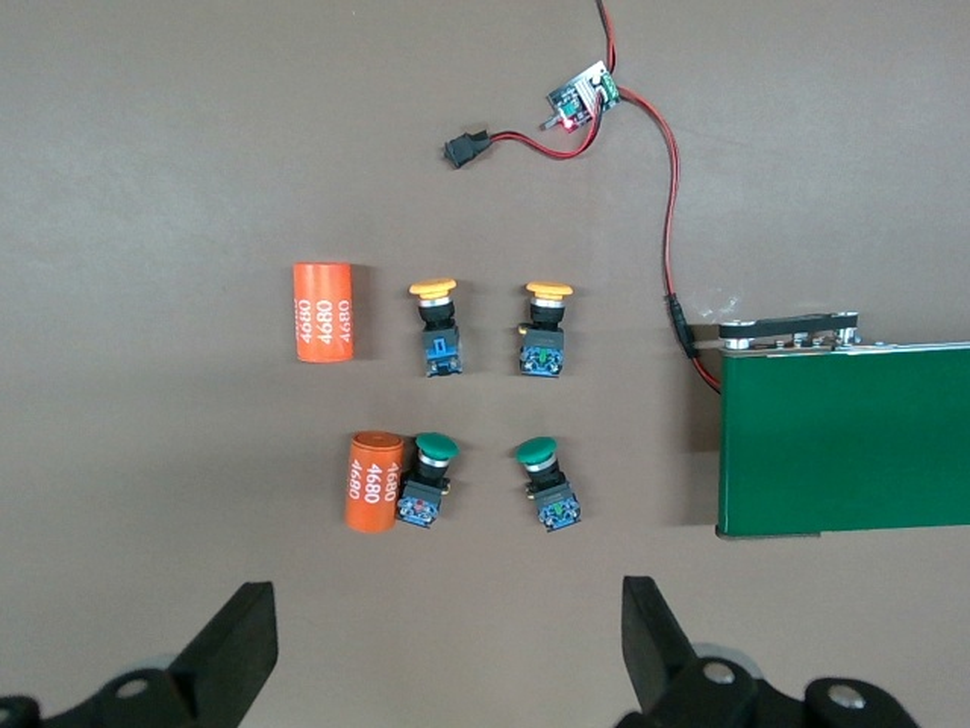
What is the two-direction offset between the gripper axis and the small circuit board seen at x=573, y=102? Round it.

Right 8 cm, then up 25 cm.

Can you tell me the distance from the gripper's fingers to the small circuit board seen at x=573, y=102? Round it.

43 cm.

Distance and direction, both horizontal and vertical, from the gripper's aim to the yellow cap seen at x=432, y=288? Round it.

Left 4 cm, then up 10 cm.

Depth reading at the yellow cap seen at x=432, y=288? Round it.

48 cm.

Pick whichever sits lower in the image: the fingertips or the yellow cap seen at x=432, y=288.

The fingertips.

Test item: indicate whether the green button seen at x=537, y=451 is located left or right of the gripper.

Right.

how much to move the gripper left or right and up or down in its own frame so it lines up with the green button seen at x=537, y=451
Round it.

Right 5 cm, then down 4 cm.

